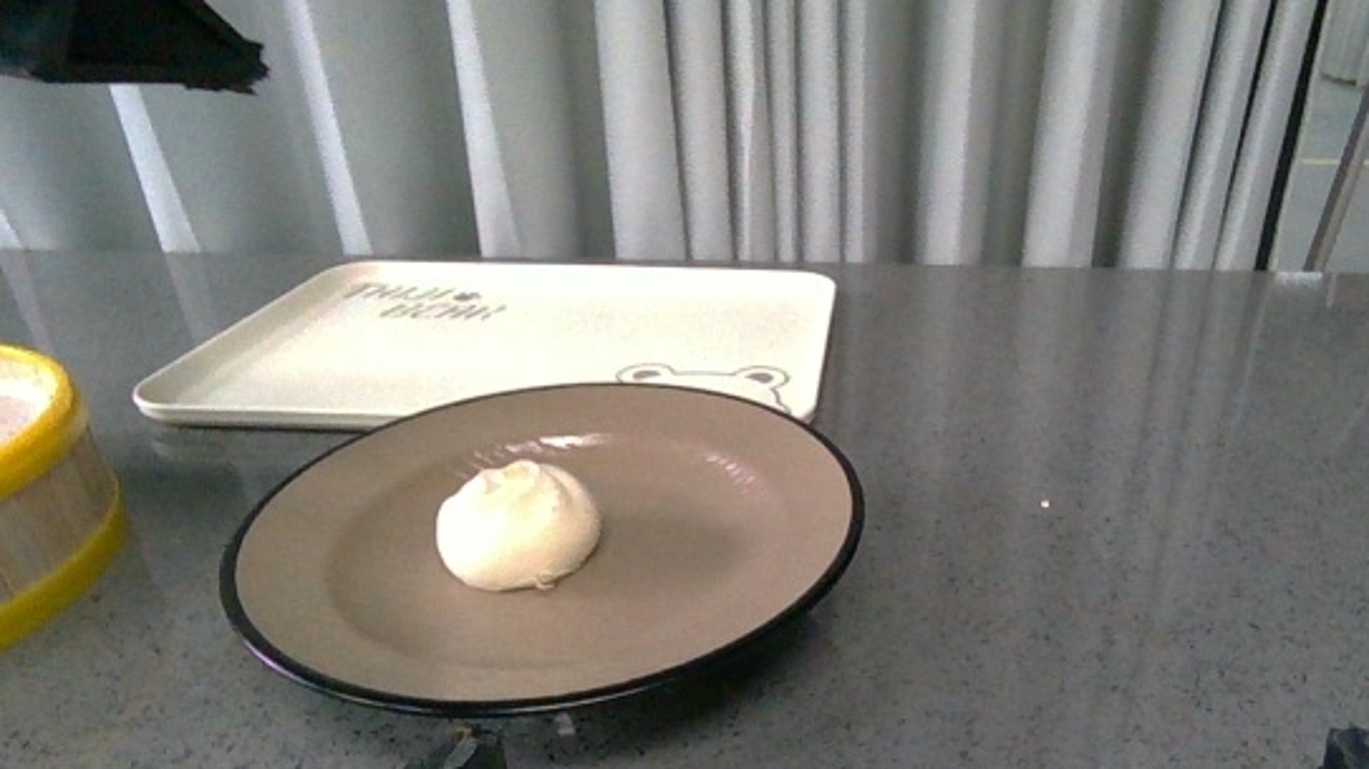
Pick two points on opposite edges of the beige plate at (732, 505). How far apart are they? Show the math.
Physical span ~ 21.5 cm
Edge pixels: (223, 601), (859, 495)
Span in the image = sqrt((859 - 223)**2 + (601 - 495)**2) = 645 px
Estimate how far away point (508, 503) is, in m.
0.36
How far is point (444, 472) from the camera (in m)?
0.42
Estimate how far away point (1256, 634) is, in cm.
38.0
